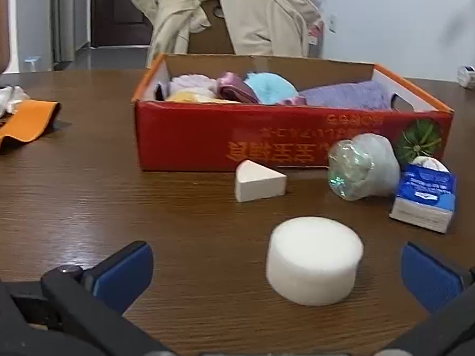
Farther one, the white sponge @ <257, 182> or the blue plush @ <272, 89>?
The blue plush is more distant.

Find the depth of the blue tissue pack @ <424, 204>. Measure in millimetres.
Maybe 318 mm.

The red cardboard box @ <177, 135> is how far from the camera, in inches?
That's 14.2 in.

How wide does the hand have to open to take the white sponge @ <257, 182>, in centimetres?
About 2.9 cm across.

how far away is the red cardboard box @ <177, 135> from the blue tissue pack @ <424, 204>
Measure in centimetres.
Close to 22.7 cm.

